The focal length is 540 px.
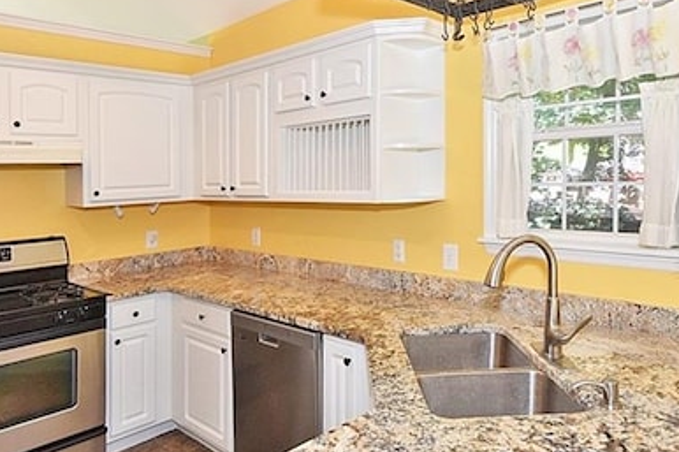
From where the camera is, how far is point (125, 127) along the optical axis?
3.30 meters

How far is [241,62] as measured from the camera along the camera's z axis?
3.13 metres

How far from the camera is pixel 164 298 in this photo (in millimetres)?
3210

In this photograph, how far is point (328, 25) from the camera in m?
3.03

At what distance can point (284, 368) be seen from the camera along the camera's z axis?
2472 mm

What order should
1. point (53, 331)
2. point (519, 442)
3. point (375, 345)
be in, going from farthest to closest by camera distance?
point (53, 331) → point (375, 345) → point (519, 442)

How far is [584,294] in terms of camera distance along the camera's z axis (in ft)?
7.08

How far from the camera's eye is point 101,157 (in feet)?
10.5

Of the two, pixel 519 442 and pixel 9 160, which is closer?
pixel 519 442

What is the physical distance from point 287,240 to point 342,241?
0.49 m

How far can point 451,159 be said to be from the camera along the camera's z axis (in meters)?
2.58

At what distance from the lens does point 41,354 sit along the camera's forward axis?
8.96ft

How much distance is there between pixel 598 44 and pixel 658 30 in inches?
8.4

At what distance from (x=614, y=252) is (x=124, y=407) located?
2628mm

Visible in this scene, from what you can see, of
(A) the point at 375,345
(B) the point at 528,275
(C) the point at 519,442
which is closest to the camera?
(C) the point at 519,442

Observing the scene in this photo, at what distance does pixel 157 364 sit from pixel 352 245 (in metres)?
1.32

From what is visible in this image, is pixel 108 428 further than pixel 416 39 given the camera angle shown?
Yes

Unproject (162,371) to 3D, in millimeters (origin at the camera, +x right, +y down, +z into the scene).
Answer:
(-1020, 835, 3241)

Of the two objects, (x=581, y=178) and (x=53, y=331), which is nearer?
(x=581, y=178)

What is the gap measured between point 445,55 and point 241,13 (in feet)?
5.64

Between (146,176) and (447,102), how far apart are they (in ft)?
6.42

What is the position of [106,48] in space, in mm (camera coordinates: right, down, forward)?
(-1536, -1180, 3513)

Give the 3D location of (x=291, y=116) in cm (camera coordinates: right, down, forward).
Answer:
(-26, -59, 286)
